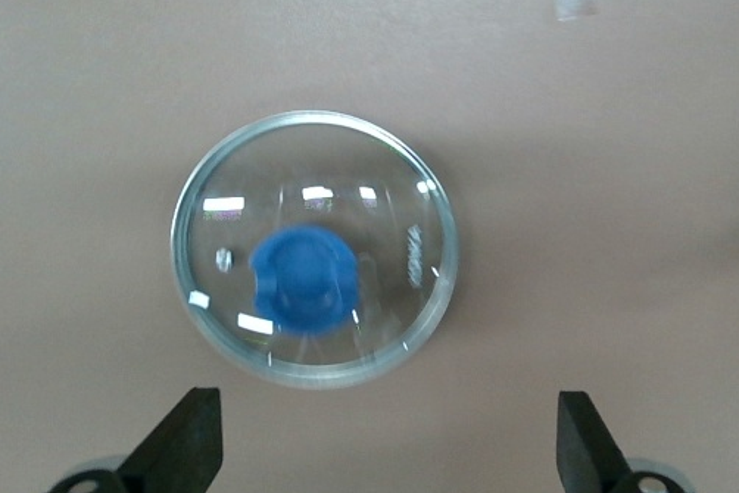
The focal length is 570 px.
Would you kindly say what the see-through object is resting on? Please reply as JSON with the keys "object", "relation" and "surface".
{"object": "clear lid", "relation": "on", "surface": "plain beige surface"}
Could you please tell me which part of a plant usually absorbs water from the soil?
The roots.
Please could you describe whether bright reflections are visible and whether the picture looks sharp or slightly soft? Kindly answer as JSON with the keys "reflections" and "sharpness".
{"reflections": true, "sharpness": "slightly soft"}
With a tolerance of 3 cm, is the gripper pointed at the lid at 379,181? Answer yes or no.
no
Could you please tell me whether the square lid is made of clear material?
It is clear, but round, not square.
